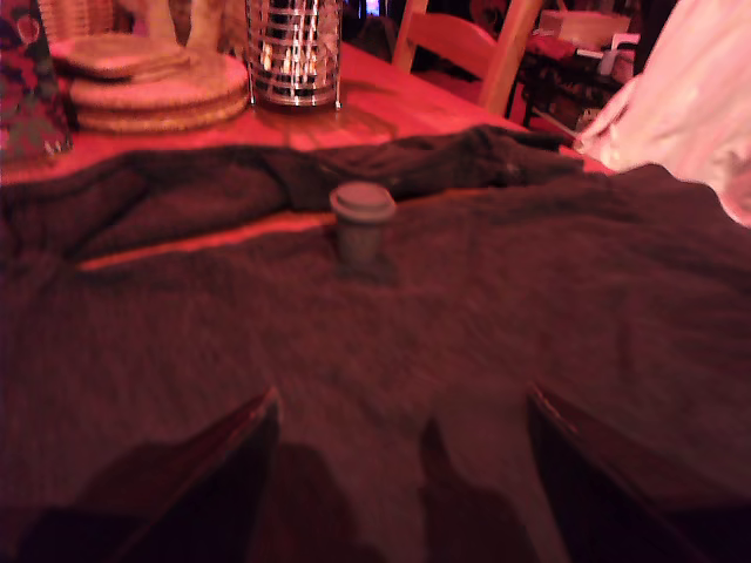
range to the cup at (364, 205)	27.7 centimetres
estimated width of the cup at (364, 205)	2.9 centimetres
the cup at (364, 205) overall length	4.4 centimetres
